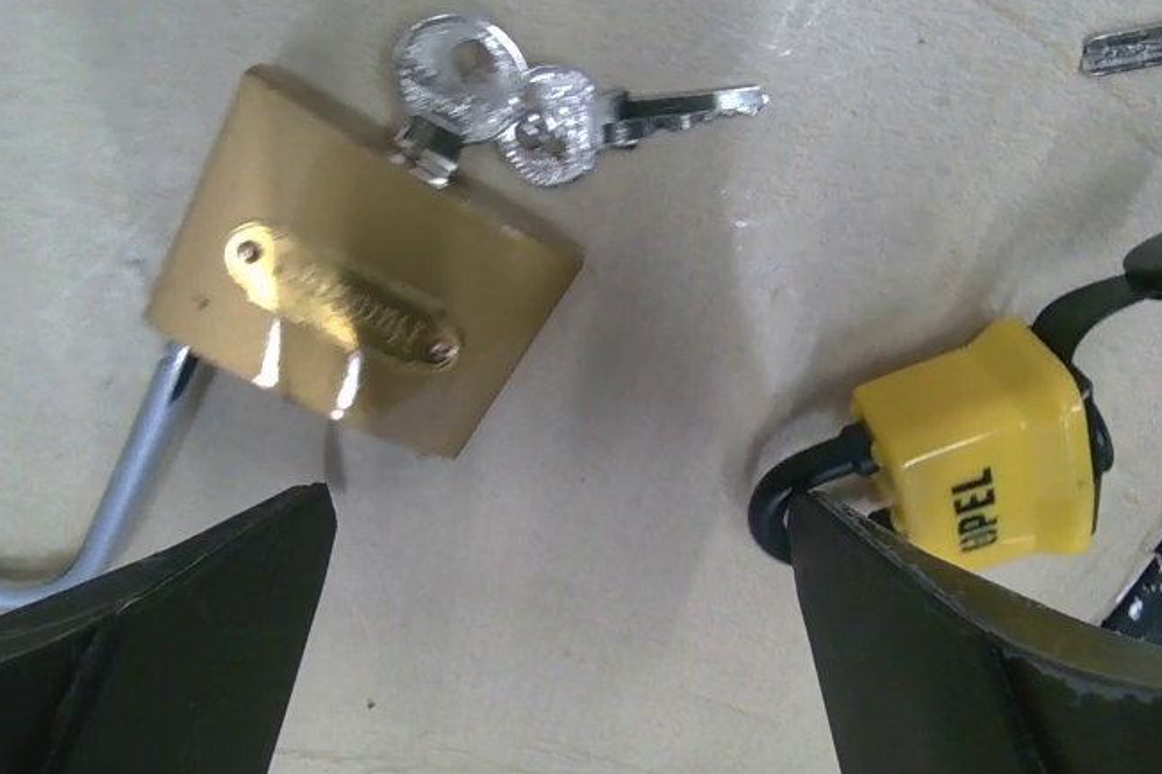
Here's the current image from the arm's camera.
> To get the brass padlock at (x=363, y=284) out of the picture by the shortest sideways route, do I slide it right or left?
left
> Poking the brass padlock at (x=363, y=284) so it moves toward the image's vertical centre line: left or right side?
left
